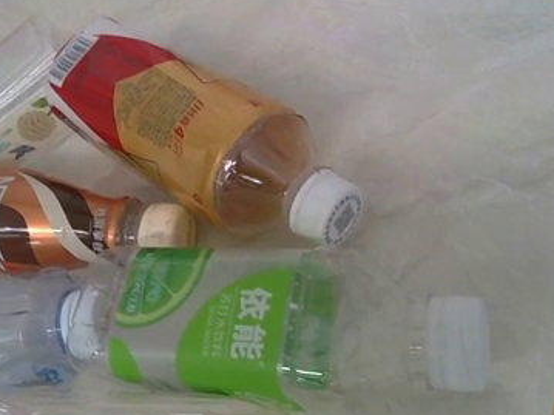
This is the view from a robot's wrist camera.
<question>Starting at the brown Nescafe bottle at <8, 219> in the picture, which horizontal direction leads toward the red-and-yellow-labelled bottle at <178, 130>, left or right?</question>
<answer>Right</answer>
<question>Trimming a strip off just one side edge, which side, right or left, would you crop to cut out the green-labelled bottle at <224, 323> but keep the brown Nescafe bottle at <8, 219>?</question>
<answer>Right</answer>
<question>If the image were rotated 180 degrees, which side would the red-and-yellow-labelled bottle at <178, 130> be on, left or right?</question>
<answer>Right</answer>
